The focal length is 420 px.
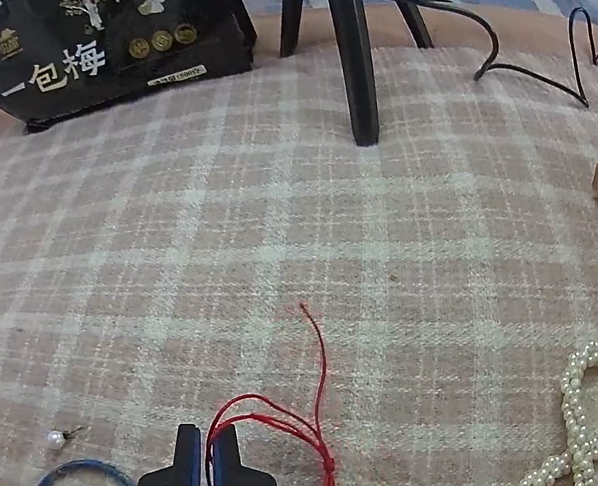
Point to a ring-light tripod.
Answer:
(352, 11)

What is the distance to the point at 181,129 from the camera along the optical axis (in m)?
0.275

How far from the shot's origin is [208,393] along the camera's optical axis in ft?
0.509

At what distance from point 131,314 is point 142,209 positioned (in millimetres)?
70

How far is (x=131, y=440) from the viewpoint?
0.479 ft

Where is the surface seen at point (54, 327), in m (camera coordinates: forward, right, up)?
(0.187, -0.125, -0.040)

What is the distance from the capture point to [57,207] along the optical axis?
0.249 meters

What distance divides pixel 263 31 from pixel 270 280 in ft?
0.899

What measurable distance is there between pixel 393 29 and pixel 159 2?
0.613 ft

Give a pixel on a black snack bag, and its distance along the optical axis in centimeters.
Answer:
(105,24), 27.4 centimeters

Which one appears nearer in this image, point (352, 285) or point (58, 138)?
point (352, 285)

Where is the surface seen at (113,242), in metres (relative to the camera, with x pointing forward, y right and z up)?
(0.216, -0.101, 0.002)

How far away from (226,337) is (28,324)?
11.7 centimetres

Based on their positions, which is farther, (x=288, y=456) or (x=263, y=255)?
(x=263, y=255)

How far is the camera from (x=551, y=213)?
0.611 ft

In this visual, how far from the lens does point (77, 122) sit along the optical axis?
12.63 inches

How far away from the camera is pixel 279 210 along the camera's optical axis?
211 millimetres

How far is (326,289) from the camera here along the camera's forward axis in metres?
0.177

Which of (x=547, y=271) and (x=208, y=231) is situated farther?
(x=208, y=231)
